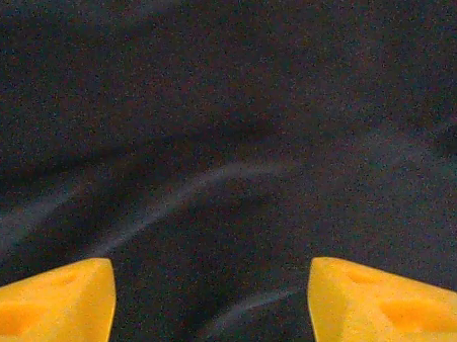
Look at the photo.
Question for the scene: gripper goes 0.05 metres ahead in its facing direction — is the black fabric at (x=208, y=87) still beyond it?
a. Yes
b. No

a

